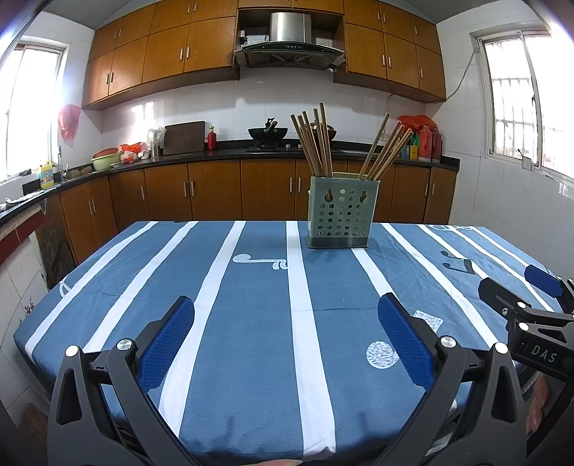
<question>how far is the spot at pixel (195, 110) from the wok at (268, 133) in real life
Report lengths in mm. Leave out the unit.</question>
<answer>854</answer>
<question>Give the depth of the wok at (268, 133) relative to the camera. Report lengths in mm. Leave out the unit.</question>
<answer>1522</answer>
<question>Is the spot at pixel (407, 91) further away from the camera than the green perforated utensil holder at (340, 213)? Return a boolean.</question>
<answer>True</answer>
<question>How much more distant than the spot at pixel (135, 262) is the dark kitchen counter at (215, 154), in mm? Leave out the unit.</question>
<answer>1133</answer>
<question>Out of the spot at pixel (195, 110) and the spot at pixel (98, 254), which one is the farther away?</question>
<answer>spot at pixel (195, 110)</answer>
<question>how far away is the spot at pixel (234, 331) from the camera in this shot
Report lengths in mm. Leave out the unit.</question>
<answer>235</answer>
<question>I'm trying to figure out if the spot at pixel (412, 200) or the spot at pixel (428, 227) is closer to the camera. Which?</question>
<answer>spot at pixel (428, 227)</answer>
